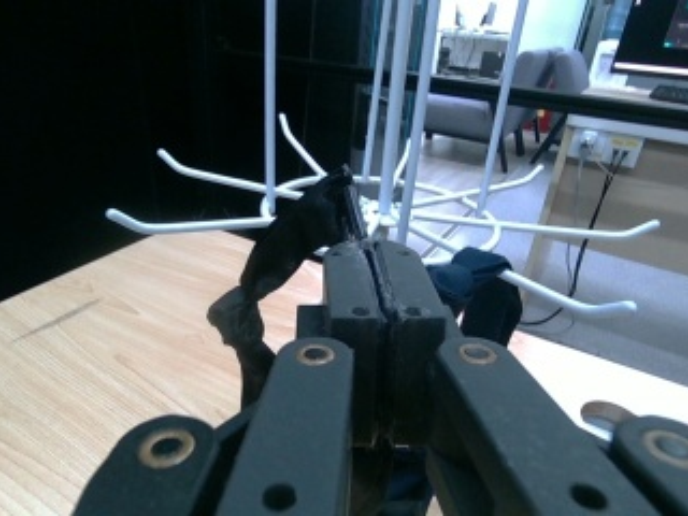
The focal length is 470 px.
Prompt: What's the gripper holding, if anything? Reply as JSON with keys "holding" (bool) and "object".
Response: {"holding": true, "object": "dark fabric"}

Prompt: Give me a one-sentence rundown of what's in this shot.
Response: A black robot gripper pinches dark fabric in front of a white multi-arm hanging rack on a light wood table, with grey chairs and a desk in an office behind.

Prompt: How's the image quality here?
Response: A bit soft and low-res, bright background

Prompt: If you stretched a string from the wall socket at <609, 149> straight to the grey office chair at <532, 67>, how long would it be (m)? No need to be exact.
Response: Looks like 2.3 meters.

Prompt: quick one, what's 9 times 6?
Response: 54

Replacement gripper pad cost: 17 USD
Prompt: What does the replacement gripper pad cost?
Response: 17 USD

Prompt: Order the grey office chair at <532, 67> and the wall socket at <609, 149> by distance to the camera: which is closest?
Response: The wall socket is nearer the lens.

